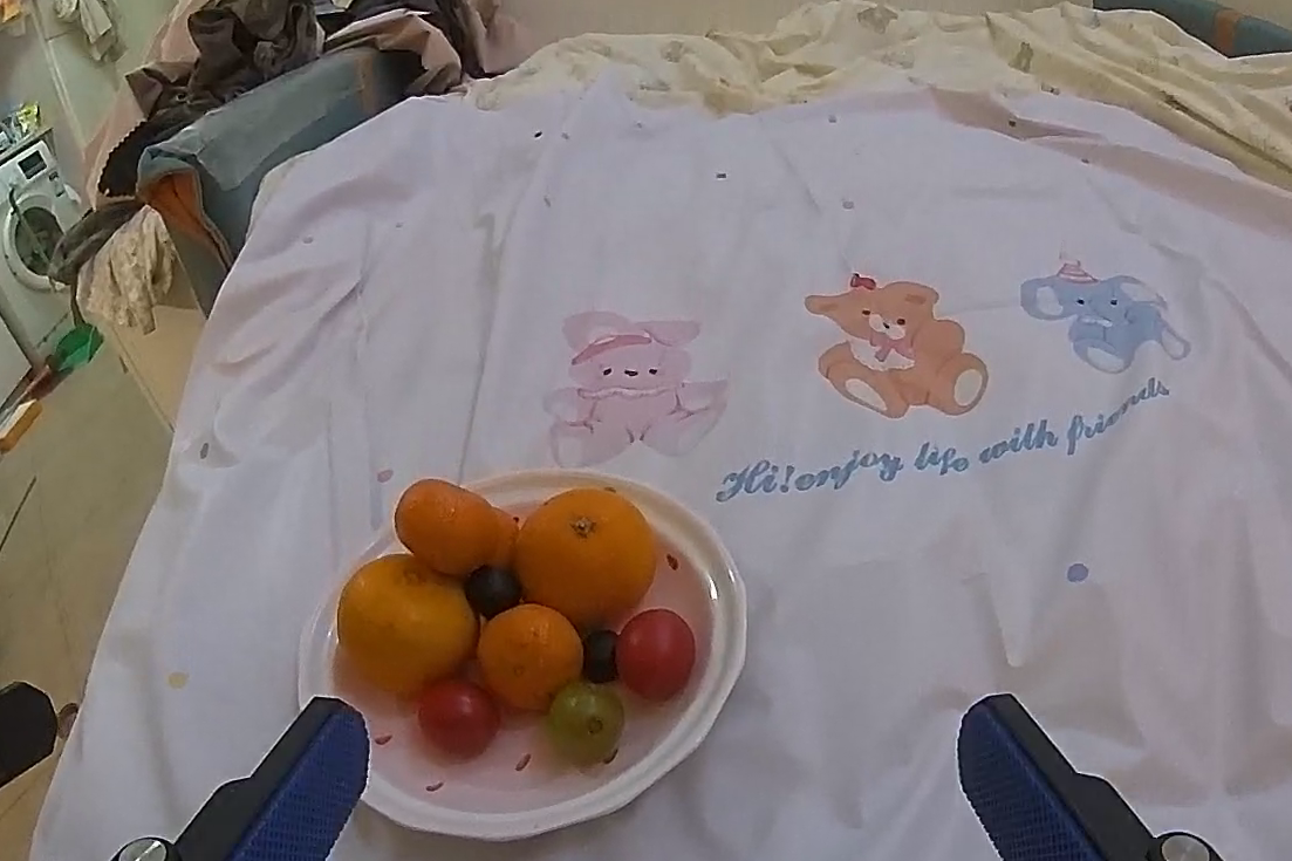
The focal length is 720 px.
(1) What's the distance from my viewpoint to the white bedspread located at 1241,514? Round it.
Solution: The white bedspread located at 1241,514 sits about 28 centimetres away.
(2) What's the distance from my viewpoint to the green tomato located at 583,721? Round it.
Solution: The green tomato located at 583,721 sits about 26 centimetres away.
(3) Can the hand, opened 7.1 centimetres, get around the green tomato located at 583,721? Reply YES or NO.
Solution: YES.
